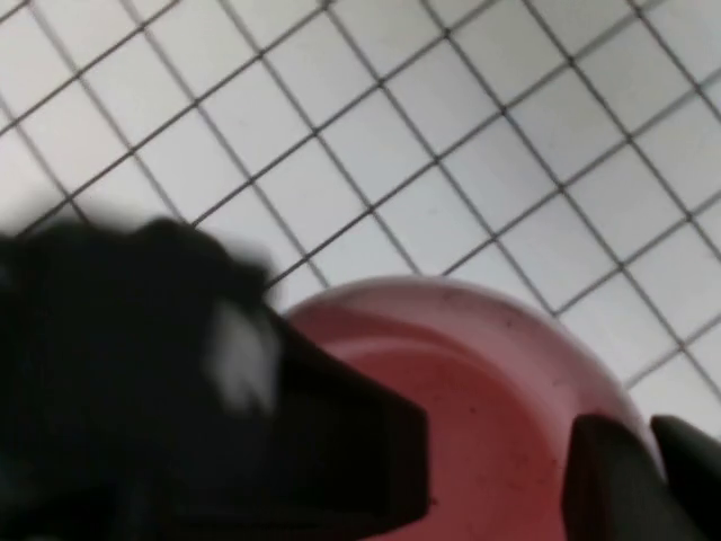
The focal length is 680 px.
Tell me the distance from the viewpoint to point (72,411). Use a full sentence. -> Along the camera's viewing axis, point (72,411) is 6.4 centimeters out.
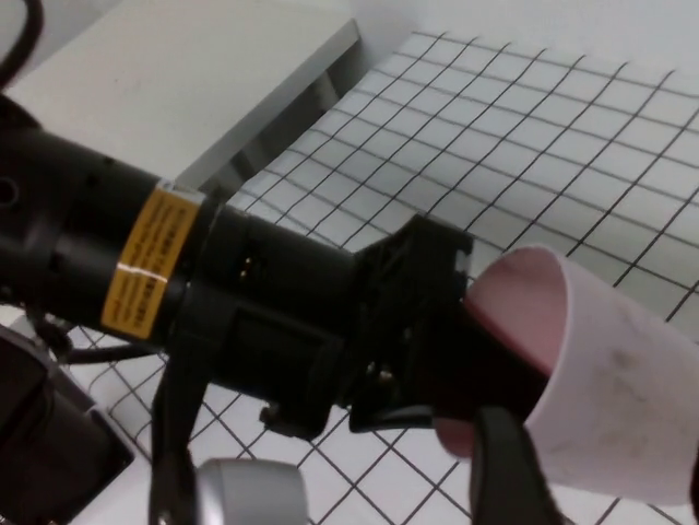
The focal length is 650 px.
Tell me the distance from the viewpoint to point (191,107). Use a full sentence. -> Along the camera's viewing axis, point (191,107) is 81.5 centimeters out.
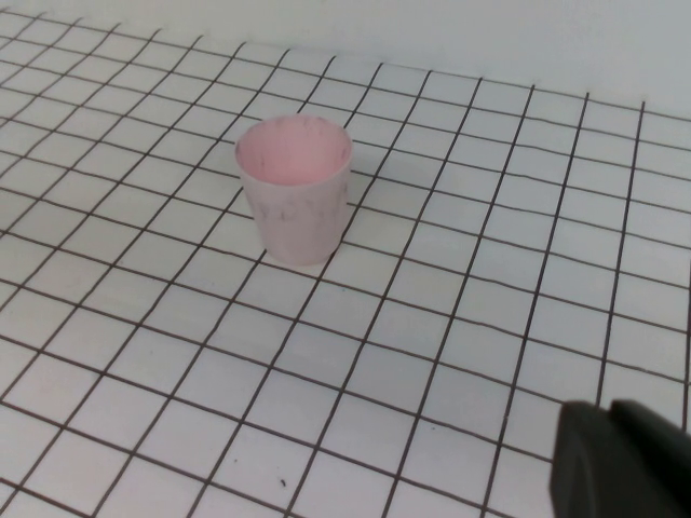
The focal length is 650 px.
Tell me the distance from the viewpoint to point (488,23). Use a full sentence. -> Along the camera's viewing axis, point (488,23) is 59.5 centimeters out.
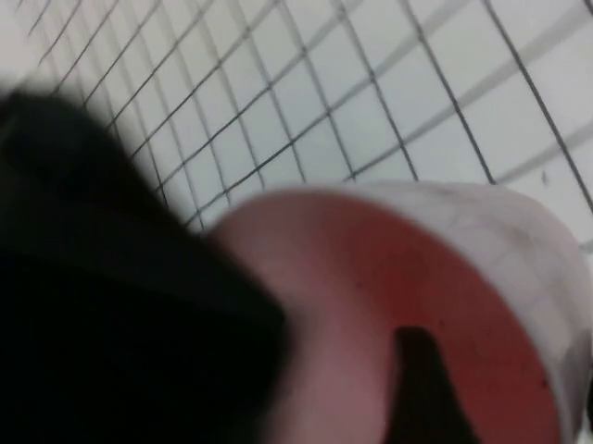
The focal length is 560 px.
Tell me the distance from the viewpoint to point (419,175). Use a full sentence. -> Along the camera's viewing axis, point (419,175) is 39.4 centimeters out.
